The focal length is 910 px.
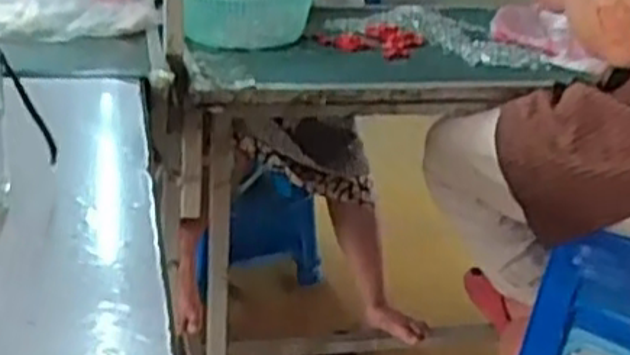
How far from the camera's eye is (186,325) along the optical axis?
199.5 cm

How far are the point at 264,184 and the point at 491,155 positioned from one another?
3.810 feet

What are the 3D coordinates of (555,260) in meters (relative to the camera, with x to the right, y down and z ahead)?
(0.377, 0.130, 1.459)

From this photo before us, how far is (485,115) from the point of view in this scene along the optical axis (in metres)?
1.523

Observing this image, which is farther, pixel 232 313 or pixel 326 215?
pixel 232 313

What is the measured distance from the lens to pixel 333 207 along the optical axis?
2.048 metres

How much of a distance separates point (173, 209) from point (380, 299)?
2.632 ft

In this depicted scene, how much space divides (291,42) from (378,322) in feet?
2.326

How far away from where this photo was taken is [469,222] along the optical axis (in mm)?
1584

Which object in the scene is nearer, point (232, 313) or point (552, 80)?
point (552, 80)

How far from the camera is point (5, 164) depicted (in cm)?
90.0

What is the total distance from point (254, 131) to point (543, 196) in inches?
24.88

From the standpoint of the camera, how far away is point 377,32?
1.837m

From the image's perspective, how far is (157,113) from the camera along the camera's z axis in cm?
140.4

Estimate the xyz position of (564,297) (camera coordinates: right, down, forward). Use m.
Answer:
(0.383, 0.185, 1.431)

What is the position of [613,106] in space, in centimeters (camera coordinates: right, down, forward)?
(41.9, -10.0, 130.9)

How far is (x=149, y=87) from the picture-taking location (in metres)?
1.356

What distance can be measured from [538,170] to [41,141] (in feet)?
2.496

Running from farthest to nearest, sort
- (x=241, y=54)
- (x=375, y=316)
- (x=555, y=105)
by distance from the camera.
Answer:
(x=375, y=316)
(x=241, y=54)
(x=555, y=105)

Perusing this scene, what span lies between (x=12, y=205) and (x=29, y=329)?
25.2 cm

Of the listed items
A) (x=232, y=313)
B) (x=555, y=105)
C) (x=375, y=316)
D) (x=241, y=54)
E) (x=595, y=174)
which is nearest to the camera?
(x=595, y=174)

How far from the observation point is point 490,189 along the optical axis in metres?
1.529
